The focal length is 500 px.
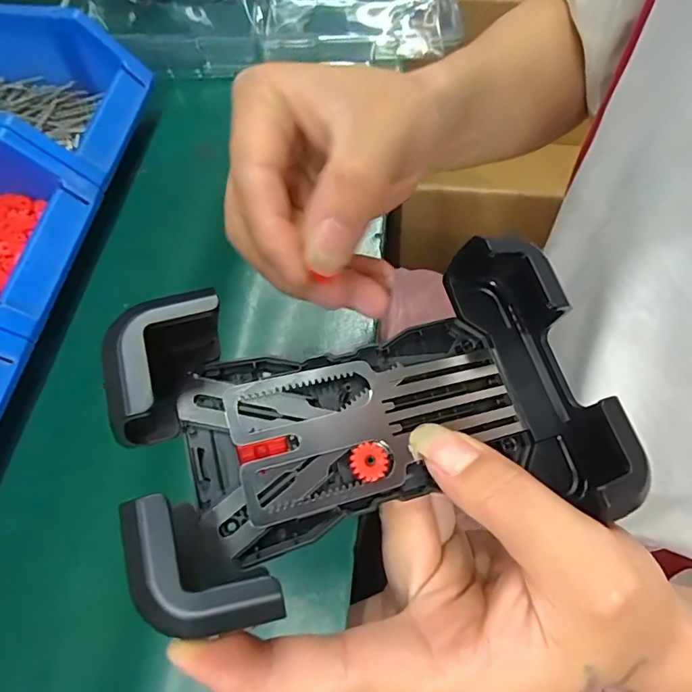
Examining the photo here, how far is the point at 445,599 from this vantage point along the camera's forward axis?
148mm

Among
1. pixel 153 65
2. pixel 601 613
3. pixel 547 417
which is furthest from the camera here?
pixel 153 65

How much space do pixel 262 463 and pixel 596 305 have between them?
0.21 m

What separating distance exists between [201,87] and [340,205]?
0.37 m

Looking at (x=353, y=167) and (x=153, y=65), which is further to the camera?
(x=153, y=65)

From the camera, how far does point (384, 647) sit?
129mm

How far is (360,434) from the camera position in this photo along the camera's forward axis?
157mm

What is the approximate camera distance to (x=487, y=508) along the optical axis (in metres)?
0.14

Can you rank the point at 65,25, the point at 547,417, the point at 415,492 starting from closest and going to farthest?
the point at 415,492 → the point at 547,417 → the point at 65,25

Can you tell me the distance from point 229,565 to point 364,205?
115mm

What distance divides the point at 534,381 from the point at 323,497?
8.8 centimetres

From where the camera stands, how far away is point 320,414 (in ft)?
0.52

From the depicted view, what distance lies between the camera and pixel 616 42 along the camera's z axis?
0.27 meters

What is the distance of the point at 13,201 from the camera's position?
1.171ft

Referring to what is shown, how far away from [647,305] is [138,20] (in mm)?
524

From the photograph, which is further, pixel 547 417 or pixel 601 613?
pixel 547 417

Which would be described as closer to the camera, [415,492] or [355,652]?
[355,652]

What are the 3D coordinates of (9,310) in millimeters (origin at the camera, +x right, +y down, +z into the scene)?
(-200, -21, 295)

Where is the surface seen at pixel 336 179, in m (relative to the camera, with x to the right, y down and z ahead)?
(-0.003, -0.053, 0.159)

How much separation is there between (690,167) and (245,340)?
0.889 ft

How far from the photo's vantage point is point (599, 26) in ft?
0.92

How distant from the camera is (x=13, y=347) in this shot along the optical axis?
29.5 cm

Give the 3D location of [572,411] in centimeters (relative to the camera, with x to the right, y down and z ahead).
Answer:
(7.7, 2.2, 16.9)
